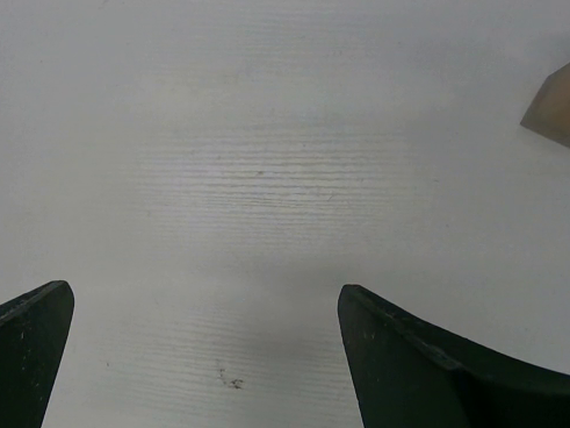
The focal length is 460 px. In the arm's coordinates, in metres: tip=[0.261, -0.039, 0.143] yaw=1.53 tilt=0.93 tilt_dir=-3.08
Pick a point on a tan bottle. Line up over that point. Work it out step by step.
Tan bottle: at (565, 102)
Spot straight below the gripper: (242, 275)
Error right in the picture ≈ 0.160 m
Error up in the picture ≈ 0.085 m
Picture right, in the arm's axes = (cos(yaw), sin(yaw)) = (cos(1.53), sin(1.53)) = (0.041, 0.999)
Picture up, in the arm's axes = (-sin(yaw), cos(yaw)) = (-0.999, 0.041)
Move = error right × picture right + error up × picture up = 0.160 × (0.041, 0.999) + 0.085 × (-0.999, 0.041) = (-0.078, 0.163) m
Goal = tip + move = (0.261, -0.039) + (-0.078, 0.163) = (0.183, 0.124) m
Length of the move = √((-0.078)² + 0.163²) = 0.181 m
Lined up already (within 0.02 m)? 0.181 ≥ 0.02, so no
